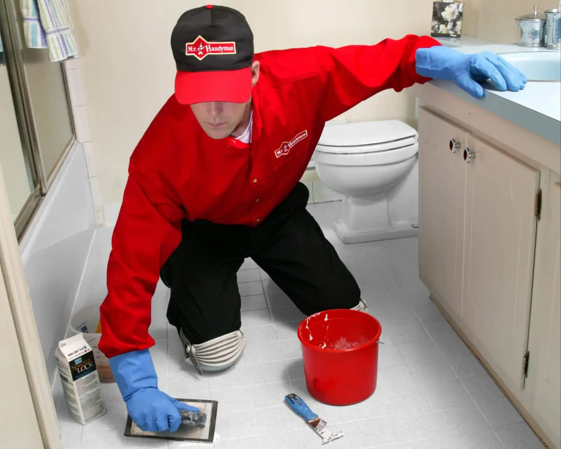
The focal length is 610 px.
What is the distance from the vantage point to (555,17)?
5.82 ft

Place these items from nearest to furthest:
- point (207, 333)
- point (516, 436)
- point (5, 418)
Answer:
point (5, 418) < point (516, 436) < point (207, 333)

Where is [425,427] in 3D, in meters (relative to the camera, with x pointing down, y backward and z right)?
(0.49, -1.47, 0.35)

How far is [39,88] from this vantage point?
229 cm

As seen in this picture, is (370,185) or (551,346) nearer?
(551,346)

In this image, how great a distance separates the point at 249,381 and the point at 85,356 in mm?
452

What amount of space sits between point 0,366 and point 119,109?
1.72 metres

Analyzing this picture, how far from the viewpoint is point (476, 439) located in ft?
4.66

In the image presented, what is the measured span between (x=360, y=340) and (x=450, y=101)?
65 cm

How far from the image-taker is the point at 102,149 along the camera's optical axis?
8.95 ft

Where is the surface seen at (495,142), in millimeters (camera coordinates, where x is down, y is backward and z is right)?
(-179, -1327, 467)

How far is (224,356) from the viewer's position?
172 cm

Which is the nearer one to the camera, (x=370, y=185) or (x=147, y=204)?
(x=147, y=204)

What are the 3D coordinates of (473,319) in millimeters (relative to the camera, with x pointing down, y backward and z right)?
(240, -1549, 490)

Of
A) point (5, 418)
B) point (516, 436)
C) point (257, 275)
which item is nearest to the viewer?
point (5, 418)

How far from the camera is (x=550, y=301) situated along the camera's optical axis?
3.79 ft

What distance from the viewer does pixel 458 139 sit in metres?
1.50

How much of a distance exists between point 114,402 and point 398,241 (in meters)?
1.29

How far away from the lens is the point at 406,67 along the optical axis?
1.60 meters

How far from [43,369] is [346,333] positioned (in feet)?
2.50

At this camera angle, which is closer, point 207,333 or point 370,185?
point 207,333

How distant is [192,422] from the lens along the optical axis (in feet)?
4.87

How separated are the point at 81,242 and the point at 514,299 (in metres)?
1.70
